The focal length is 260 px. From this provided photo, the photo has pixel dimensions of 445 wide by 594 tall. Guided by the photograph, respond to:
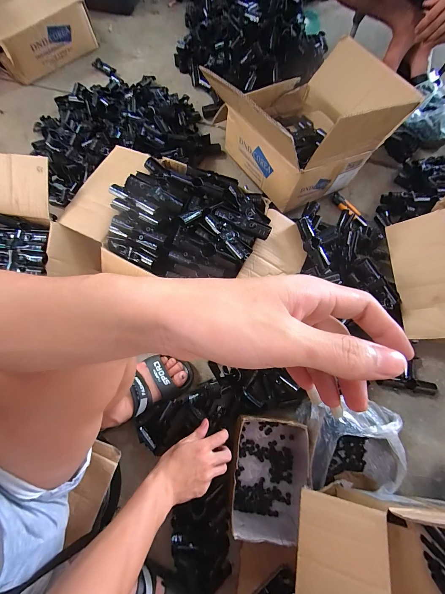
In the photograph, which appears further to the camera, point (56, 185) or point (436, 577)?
point (56, 185)

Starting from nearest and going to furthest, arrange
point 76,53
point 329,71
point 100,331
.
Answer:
point 100,331 → point 329,71 → point 76,53

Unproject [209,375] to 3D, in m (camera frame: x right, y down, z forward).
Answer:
(-0.034, 0.199, 0.651)

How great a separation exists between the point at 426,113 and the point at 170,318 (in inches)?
45.40

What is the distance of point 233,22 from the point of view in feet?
2.715

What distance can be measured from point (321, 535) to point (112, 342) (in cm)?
53.3

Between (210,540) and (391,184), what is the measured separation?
109.6 cm

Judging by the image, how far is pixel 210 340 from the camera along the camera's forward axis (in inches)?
4.95

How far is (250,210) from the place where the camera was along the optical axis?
2.001 ft

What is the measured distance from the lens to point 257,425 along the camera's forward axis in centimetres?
61.5

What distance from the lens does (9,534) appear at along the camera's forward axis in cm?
30.9

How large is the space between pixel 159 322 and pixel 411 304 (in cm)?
72.7

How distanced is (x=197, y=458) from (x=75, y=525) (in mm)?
250

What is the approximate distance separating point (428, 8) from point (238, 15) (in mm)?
537

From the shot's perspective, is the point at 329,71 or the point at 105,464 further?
the point at 329,71

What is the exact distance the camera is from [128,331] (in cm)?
15.1

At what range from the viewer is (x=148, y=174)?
0.633 metres

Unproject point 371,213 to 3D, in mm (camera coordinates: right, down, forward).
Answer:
(477, -266, 826)

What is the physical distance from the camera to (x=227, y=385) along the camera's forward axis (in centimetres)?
62.0

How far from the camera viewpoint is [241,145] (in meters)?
0.737

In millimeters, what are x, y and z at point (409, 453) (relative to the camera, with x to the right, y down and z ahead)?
(450, 377, 620)

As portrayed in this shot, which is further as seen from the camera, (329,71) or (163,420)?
(329,71)

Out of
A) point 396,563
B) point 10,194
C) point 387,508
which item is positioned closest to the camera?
point 387,508
